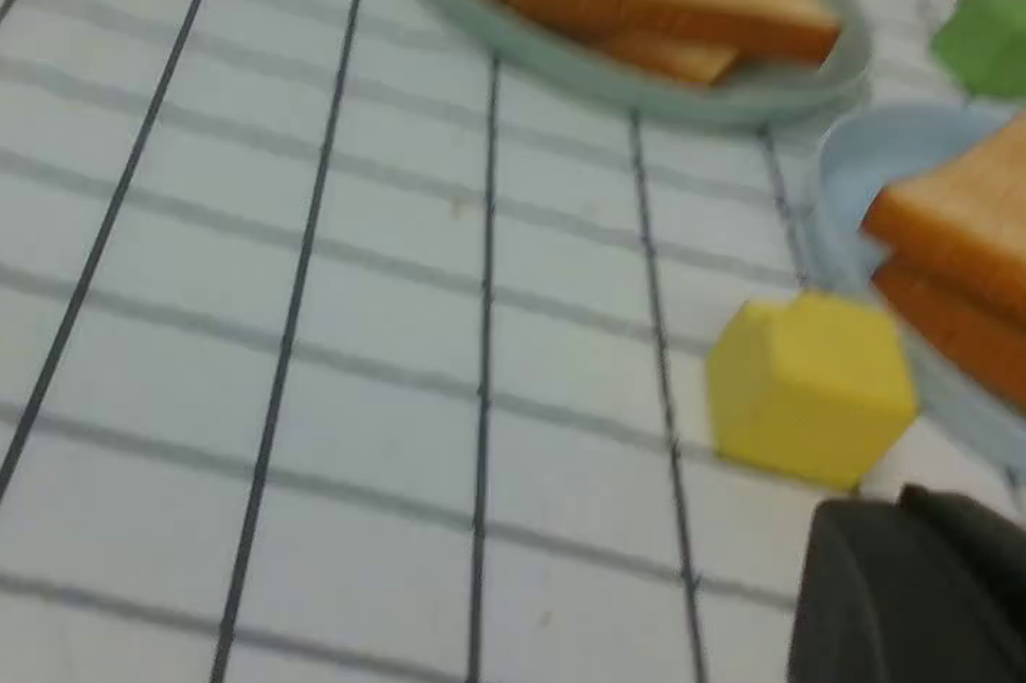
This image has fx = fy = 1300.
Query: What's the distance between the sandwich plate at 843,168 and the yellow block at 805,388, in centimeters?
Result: Estimated: 15.4cm.
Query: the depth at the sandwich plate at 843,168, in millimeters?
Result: The camera is 426mm from the sandwich plate at 843,168.
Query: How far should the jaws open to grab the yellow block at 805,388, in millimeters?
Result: Somewhere near 52mm.
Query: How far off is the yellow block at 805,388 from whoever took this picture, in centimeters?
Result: 29.6cm or so.
